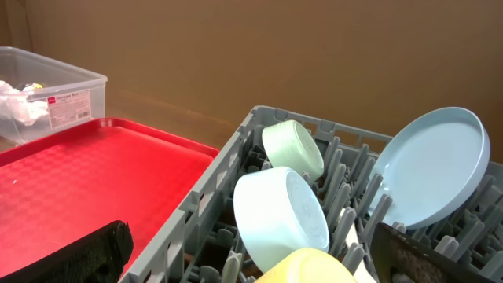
In the pointing direction, the distance still to close between the jaws and the red serving tray at (112, 170) is 0.280 meters.
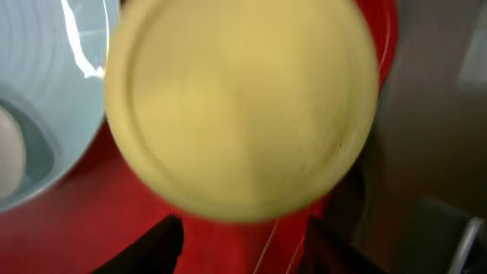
In the pointing direction, the distance still to close between the jaws and the yellow plastic cup at (242, 78) is 0.021 meters.
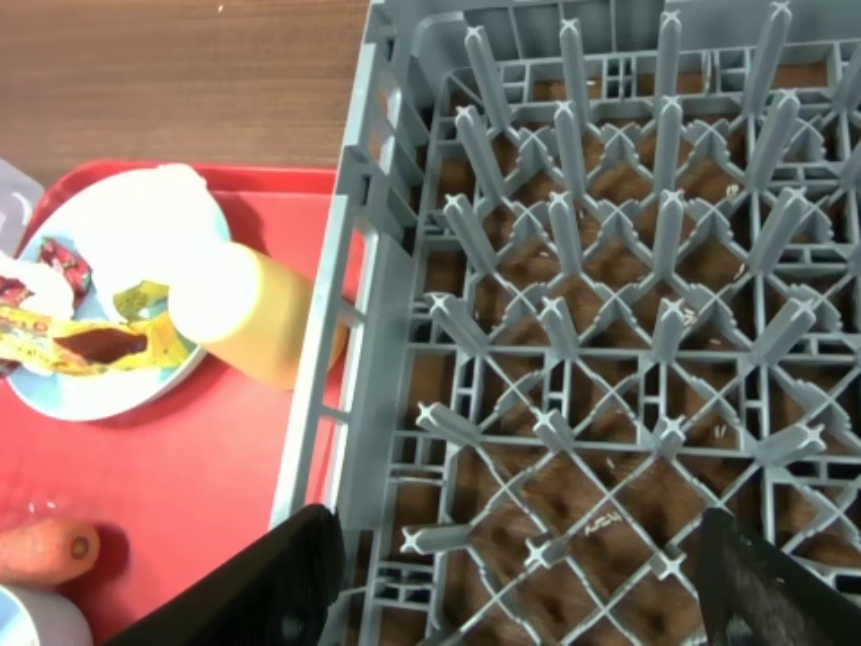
In the pointing direction, the distance still to close between the jaws and the red serving tray at (162, 472) is 0.223 meters.
